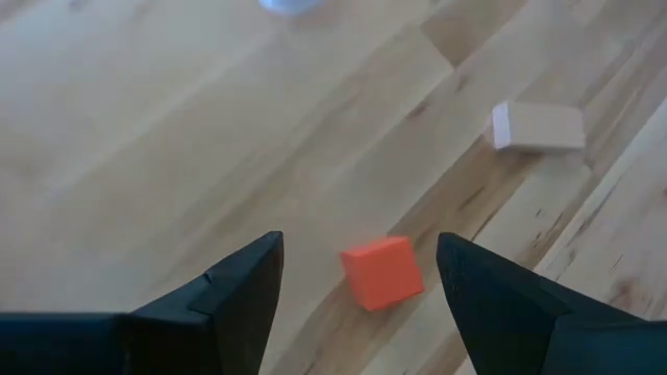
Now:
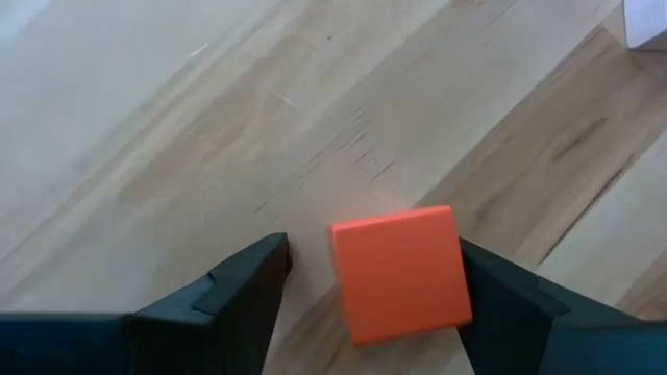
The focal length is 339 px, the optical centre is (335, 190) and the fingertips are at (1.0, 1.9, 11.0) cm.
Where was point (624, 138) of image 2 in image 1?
[493, 198]
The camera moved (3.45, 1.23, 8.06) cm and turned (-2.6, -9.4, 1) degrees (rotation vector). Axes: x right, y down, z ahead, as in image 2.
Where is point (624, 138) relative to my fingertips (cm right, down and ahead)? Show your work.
Same point in image 1: (493, 198)
Lens distortion: small
Without the rotation = (493, 198) rotated by (2.6, 9.4, -1) degrees = (567, 179)
Disparity in x = 567 − 624 = -57 px
Pixels from centre = 567 − 335 = 232 px
Depth = (focal length × move right − pixels from centre × move ahead) / disparity = (339 × 3.45 − 232 × 8.06) / (-57) = (1169.55 − 1869.92) / (-57) = -700.37 / (-57) = 12.3 cm
Right of the camera = (x − centre x) × depth / focal length = (624 − 335) × 12.3 / 339 = 10.5 cm
Down from the camera = (y − centre y) × depth / focal length = (138 − 190) × 12.3 / 339 = -1.9 cm
From the fingertips = (right, down, depth) − fingertips = (10.5, -1.9, 12.3) − (1.0, 1.9, 11.0) = (9.5, -3.8, 1.3) cm
If I closed now, would that point be between the fingertips? no
